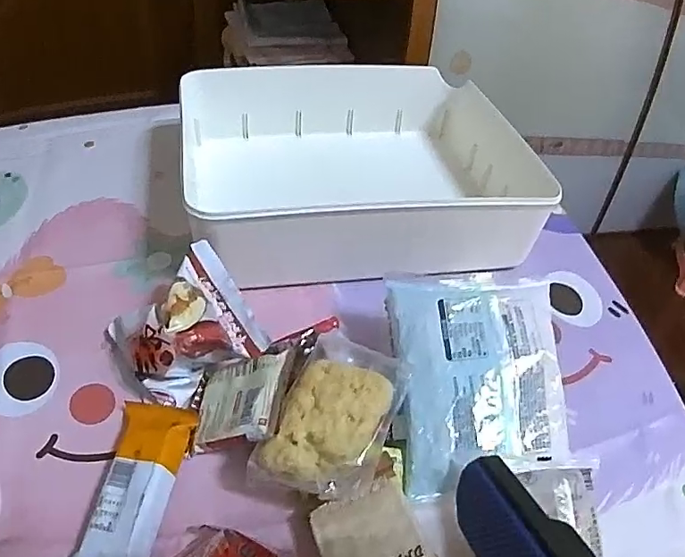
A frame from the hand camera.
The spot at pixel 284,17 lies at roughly 133.5 centimetres from the camera.
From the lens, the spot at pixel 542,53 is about 114.1 centimetres away.
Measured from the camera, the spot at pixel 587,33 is 112.7 centimetres away.
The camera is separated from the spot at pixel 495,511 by 9.7 centimetres.
